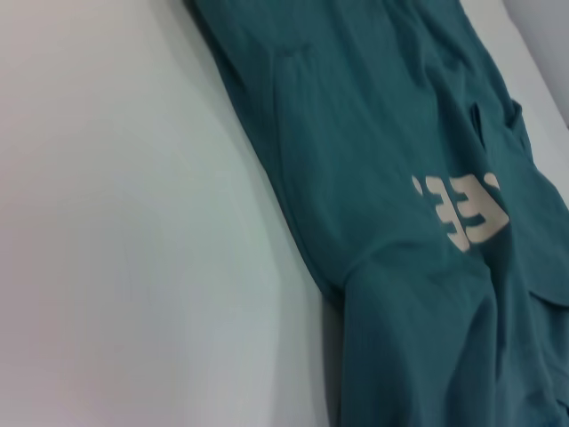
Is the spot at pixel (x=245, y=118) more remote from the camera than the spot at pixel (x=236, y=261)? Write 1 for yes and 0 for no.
1
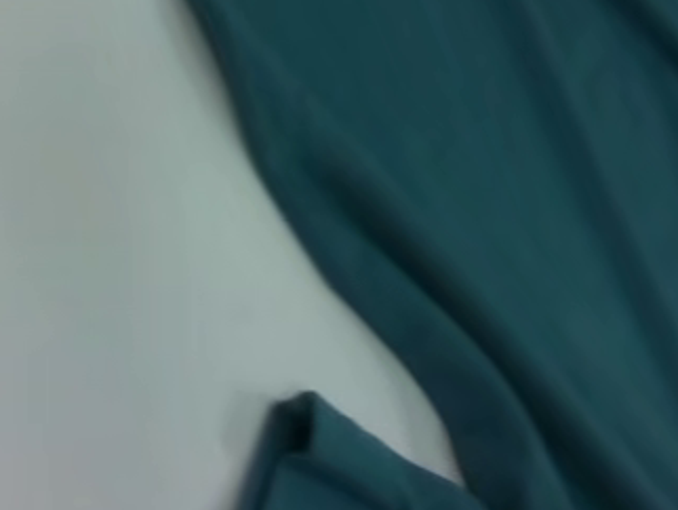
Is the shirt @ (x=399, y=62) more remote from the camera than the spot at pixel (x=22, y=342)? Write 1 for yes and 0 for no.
1
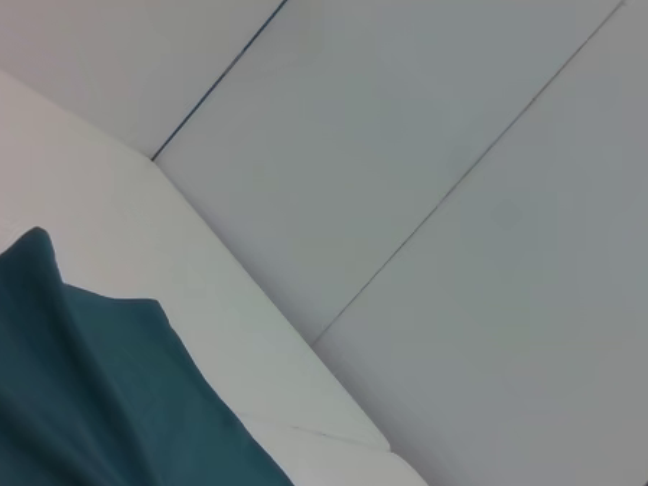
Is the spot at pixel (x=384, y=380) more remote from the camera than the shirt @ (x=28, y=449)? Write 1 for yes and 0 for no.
1
